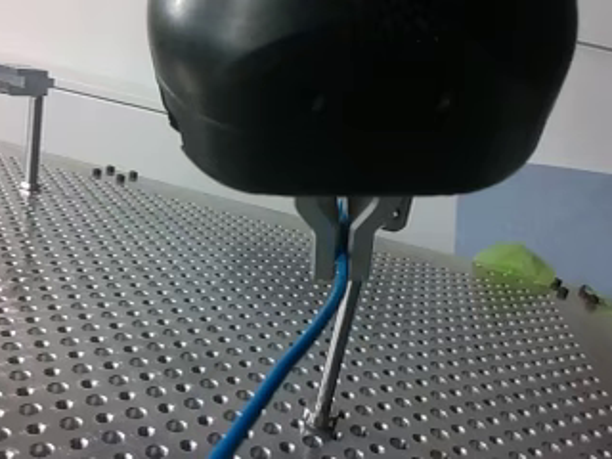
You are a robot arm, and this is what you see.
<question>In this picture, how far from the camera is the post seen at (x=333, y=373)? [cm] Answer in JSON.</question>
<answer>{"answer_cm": 27.9}</answer>
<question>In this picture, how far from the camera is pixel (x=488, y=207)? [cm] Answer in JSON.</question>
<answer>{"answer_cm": 89.9}</answer>
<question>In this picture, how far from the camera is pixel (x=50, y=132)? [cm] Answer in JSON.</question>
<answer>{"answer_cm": 122.8}</answer>
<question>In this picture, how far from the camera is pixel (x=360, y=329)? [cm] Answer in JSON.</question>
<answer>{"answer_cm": 40.3}</answer>
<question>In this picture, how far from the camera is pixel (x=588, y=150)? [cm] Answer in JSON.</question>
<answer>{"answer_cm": 121.7}</answer>
